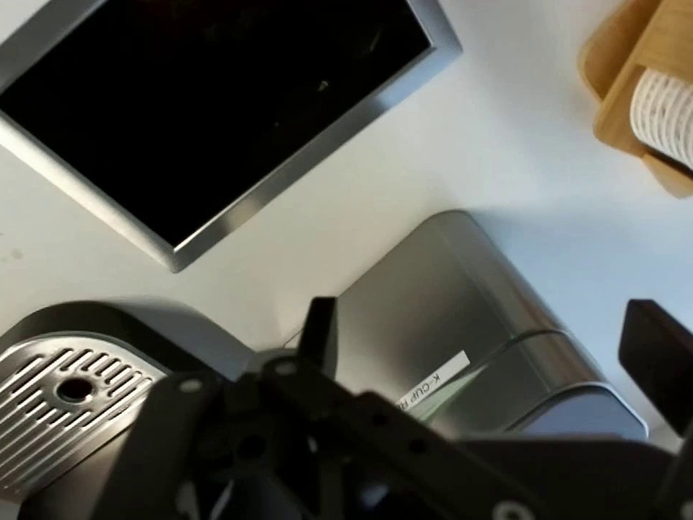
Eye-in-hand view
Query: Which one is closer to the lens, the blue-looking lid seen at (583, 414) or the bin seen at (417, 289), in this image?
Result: The blue-looking lid
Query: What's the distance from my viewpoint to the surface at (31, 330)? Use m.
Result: 0.427 m
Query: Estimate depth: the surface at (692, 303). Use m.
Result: 0.643 m
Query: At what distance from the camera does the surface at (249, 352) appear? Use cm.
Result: 51.5 cm
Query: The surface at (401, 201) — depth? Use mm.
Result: 461 mm
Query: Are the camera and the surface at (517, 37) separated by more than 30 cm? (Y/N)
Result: Y
